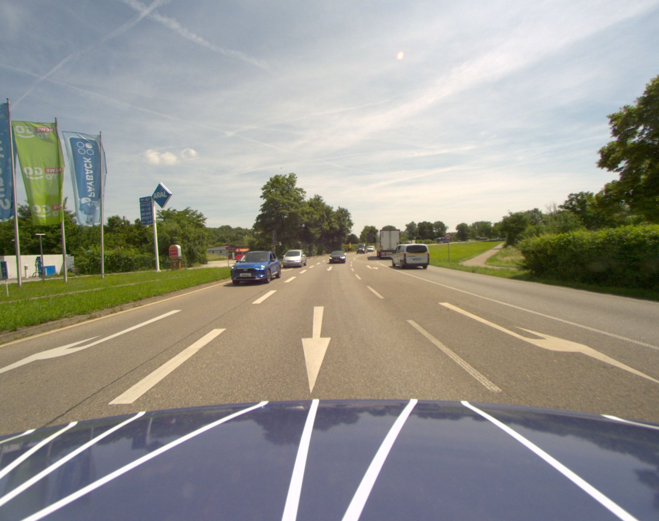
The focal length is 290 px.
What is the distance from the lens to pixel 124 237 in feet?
151

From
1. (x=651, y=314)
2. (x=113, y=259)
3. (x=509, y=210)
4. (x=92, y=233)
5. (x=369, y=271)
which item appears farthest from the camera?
(x=509, y=210)

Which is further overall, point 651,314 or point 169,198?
point 169,198

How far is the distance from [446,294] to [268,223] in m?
37.7

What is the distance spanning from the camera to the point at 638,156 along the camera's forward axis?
13.7 m

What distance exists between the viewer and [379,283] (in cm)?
1389

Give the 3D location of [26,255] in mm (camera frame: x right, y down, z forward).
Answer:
(-33803, -575, 30604)

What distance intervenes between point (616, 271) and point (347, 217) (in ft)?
228

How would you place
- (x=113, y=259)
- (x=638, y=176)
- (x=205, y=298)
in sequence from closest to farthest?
1. (x=205, y=298)
2. (x=638, y=176)
3. (x=113, y=259)

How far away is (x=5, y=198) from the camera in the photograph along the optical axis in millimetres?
14106

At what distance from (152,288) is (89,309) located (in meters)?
5.28

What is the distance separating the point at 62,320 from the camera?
22.8ft

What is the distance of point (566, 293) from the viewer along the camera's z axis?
33.2 feet

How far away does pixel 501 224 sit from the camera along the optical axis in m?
74.4

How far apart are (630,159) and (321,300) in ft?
51.8

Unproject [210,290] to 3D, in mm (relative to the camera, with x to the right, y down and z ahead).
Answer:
(-5676, 1391, 13464)

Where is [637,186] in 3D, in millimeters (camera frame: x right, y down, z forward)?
(15179, -3646, 15033)

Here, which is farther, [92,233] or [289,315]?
[92,233]

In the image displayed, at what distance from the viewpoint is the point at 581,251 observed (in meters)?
11.2

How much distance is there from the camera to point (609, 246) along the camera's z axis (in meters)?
9.87

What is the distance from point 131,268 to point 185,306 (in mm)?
25742

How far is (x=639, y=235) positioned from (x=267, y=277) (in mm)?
13389
